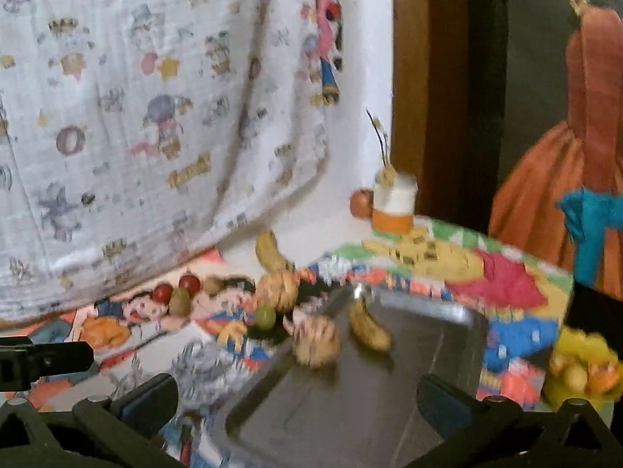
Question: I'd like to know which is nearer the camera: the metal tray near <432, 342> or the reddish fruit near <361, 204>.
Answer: the metal tray

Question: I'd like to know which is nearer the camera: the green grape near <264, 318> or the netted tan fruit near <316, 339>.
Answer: the netted tan fruit

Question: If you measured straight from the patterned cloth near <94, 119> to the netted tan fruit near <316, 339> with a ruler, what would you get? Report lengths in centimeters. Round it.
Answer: 35 cm

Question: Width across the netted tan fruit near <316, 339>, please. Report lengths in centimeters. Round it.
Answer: 4 cm

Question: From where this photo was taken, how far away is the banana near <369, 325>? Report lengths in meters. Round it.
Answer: 0.40 m

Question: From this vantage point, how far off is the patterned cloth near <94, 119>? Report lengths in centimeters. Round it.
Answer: 35 cm

